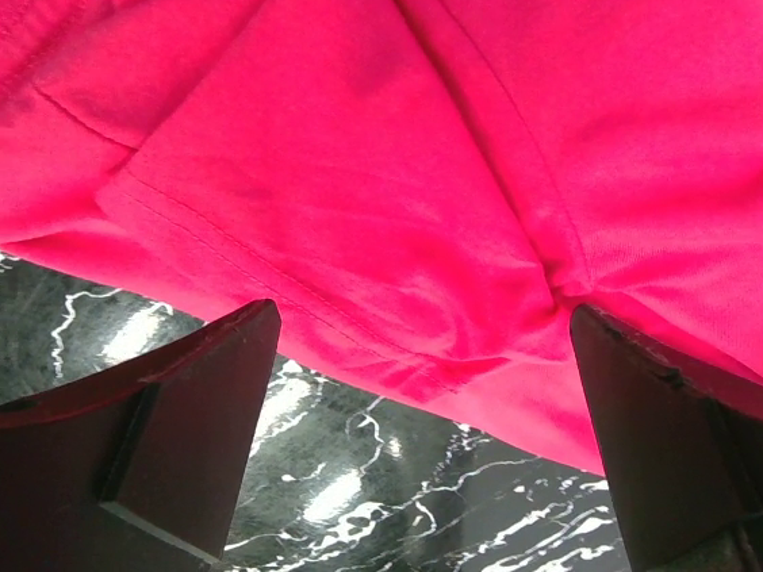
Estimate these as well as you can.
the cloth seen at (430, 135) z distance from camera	17 centimetres.
